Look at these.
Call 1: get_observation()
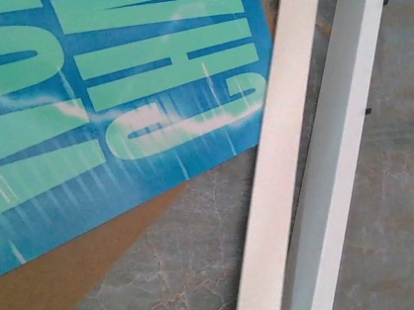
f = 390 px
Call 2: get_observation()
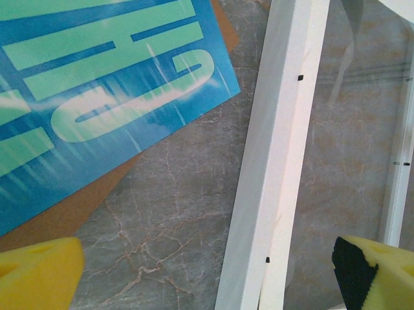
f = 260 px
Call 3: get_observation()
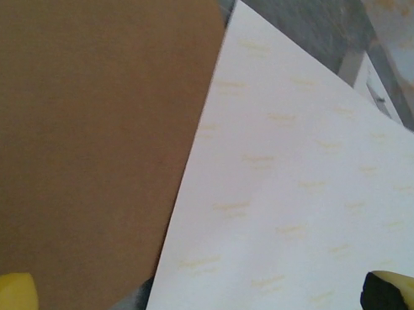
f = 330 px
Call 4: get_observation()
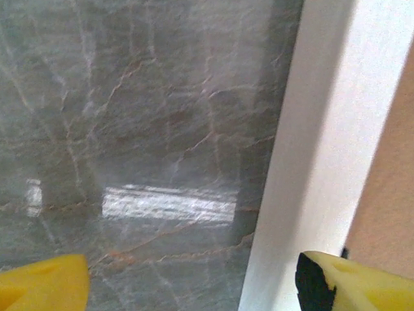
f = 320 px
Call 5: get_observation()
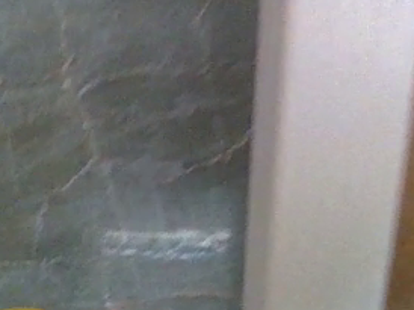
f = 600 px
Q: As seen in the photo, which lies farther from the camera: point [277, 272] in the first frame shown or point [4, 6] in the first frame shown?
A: point [277, 272] in the first frame shown
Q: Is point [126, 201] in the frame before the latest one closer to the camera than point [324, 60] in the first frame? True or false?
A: true
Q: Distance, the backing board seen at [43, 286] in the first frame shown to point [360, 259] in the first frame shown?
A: around 223 mm
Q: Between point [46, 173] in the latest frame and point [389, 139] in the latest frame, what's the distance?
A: around 60 mm
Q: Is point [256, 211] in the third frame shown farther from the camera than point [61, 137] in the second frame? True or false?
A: true
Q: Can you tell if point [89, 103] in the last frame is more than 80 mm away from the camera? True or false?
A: true
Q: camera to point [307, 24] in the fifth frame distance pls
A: around 71 mm
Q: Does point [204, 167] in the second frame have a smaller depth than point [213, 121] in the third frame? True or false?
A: true
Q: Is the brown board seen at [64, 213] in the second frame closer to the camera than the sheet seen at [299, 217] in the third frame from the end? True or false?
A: true
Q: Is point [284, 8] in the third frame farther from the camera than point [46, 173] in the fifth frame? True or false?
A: true
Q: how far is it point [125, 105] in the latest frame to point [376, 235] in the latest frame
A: around 47 mm
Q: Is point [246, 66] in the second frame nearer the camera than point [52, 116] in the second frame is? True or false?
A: false
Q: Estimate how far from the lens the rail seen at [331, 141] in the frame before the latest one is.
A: around 97 mm
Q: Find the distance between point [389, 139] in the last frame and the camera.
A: around 78 mm
